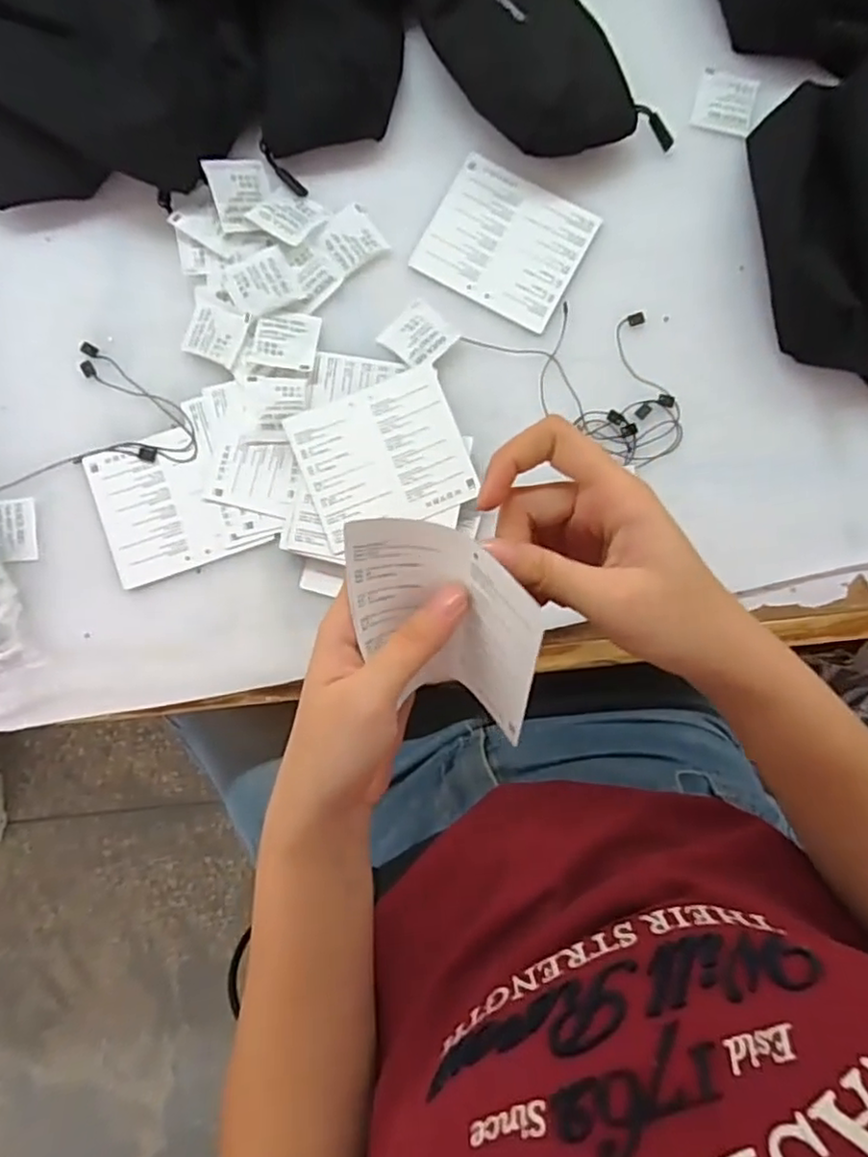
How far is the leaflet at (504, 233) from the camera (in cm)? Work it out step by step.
Edge pixels: (439, 205), (574, 277)
Actual span ≈ 10.1 cm
Span in the image = √((574 − 439)² + (277 − 205)²) = 153 px
Focal length ≈ 650 px
Distance = focal length × actual span ÷ span in the image = 650 × 10.1 ÷ 153 = 42.9 cm
